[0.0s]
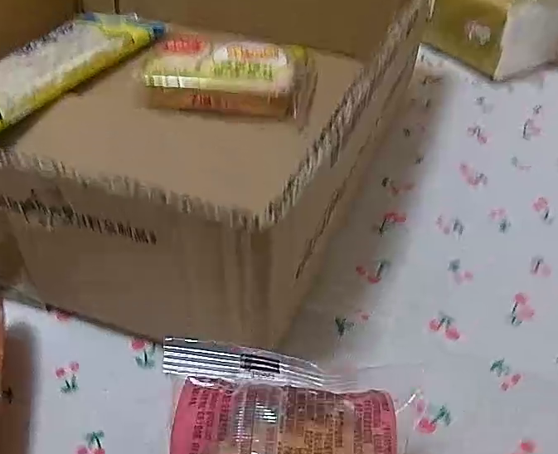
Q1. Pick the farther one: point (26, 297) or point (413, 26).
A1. point (413, 26)

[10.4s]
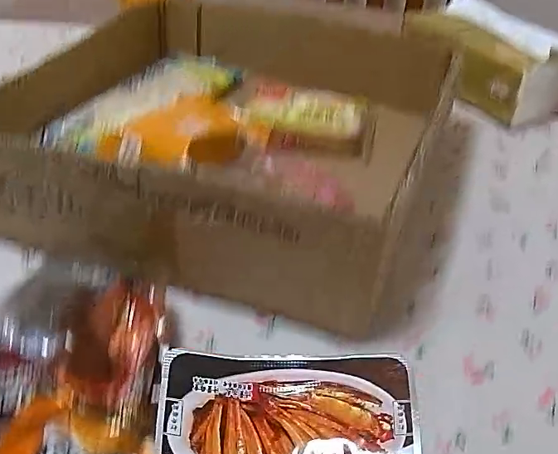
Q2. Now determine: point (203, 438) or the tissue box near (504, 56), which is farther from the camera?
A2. tissue box near (504, 56)

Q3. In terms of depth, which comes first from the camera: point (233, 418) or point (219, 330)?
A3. point (233, 418)

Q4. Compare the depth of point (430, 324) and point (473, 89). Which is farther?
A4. point (473, 89)

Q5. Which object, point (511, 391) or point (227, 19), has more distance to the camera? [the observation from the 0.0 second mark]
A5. point (227, 19)

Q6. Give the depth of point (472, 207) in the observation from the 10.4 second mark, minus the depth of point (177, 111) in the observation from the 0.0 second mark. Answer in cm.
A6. 7.4

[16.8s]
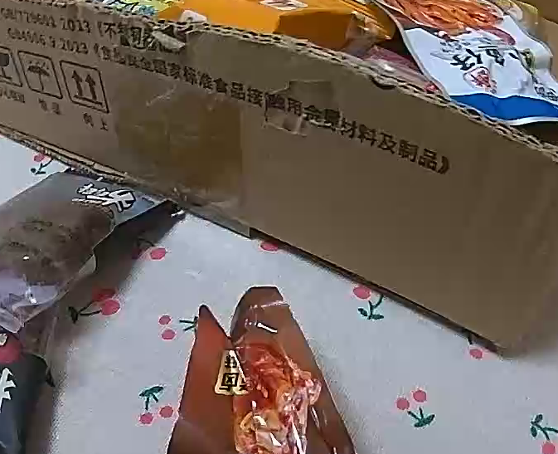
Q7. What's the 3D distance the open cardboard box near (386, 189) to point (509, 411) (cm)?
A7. 7.6

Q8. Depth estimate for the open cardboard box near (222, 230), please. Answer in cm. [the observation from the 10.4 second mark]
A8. 28.5

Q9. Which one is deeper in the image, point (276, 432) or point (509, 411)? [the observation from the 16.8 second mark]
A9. point (509, 411)

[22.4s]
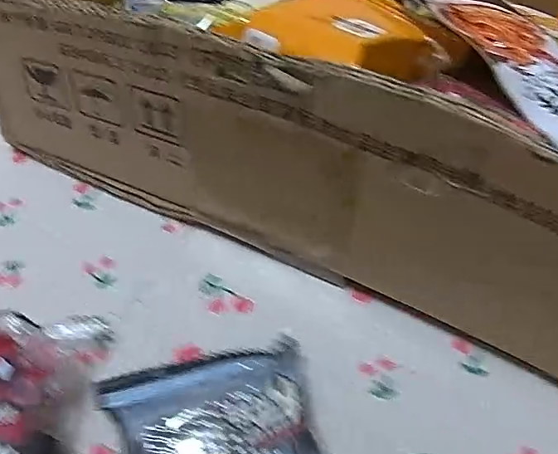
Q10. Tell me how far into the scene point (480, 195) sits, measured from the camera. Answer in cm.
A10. 14.8

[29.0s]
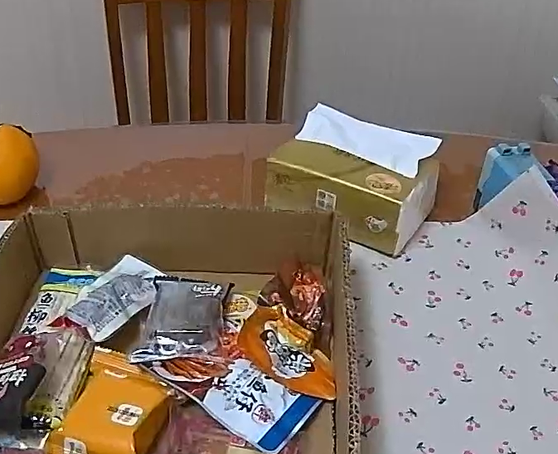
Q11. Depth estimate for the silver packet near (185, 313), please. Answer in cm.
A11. 40.3

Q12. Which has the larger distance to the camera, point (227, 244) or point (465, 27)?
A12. point (465, 27)

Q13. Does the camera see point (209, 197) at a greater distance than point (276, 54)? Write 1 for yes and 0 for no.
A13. 0

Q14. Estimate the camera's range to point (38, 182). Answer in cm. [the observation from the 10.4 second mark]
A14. 30.8

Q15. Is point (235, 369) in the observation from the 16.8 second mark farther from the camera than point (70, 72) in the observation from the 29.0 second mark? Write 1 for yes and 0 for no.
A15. 0

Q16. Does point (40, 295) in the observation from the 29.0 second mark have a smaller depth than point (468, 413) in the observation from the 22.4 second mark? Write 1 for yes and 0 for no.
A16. 0

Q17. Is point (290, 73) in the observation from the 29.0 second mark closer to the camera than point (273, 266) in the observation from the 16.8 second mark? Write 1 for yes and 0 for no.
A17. 0

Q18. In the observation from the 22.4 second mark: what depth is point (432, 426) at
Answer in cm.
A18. 17.0

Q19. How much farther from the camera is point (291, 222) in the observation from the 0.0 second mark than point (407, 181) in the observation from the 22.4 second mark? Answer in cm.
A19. 3.1

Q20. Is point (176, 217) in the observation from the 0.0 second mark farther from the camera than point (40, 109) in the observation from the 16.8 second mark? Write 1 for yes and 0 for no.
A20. 0

